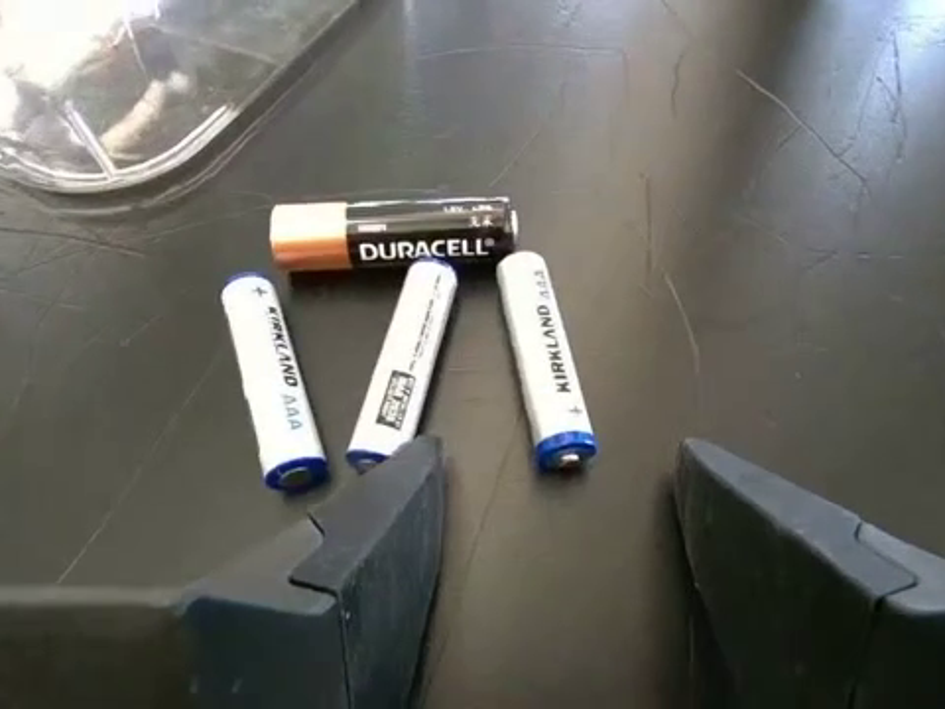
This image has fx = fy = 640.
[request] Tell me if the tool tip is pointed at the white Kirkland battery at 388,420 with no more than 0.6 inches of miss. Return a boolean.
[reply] false
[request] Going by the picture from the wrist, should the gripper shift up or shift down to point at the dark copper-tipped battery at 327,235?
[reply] up
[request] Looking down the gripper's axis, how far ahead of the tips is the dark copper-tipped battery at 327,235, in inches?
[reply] 1.1 inches
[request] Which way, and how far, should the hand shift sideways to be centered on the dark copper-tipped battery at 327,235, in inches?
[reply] left by 1.7 inches
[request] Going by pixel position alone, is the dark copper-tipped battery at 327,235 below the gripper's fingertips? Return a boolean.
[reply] false
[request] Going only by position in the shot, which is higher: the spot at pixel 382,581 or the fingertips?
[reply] the fingertips
